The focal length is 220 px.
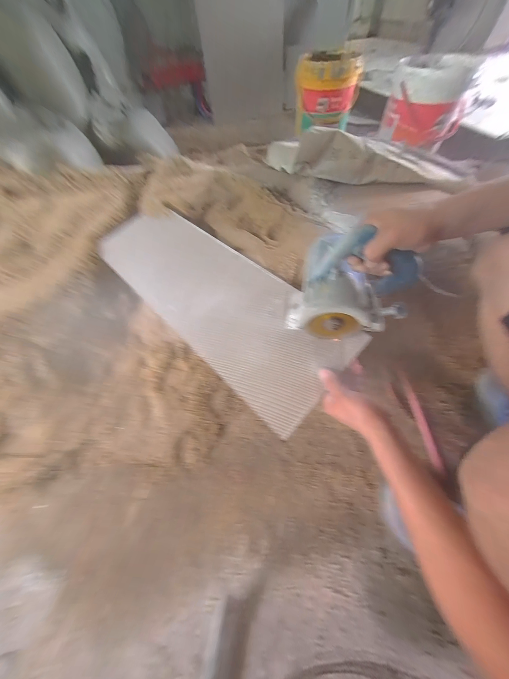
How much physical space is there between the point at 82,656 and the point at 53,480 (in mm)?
288

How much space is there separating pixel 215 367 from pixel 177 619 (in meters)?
0.429

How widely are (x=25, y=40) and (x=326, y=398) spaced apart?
1.353 m

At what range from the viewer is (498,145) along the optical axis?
1.053 metres

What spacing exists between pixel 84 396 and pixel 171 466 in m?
0.281

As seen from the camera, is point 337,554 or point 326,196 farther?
point 326,196

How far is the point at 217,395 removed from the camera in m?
0.536

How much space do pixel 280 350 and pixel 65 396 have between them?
0.527 metres

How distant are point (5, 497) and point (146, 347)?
0.415 meters

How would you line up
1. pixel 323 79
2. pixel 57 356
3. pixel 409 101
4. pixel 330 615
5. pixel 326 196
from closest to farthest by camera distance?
pixel 330 615
pixel 57 356
pixel 326 196
pixel 409 101
pixel 323 79

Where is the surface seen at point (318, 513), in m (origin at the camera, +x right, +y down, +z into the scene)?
(0.126, 0.339, 0.432)

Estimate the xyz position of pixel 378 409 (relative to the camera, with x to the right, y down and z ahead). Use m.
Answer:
(0.185, 0.105, 0.329)

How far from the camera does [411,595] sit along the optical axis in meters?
0.375

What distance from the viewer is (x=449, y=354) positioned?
529 mm

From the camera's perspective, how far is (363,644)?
0.349 meters

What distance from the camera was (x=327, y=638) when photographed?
355 mm

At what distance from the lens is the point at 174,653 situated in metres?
0.357

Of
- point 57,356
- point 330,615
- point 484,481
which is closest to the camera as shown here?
point 484,481

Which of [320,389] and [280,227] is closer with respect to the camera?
[320,389]

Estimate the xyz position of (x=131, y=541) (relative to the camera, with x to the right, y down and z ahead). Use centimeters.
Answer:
(-23.6, 38.5, 42.3)

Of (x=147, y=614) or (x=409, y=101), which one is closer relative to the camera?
(x=147, y=614)

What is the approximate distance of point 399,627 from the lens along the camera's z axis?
35.7 cm

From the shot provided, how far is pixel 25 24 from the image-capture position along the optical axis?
694 mm
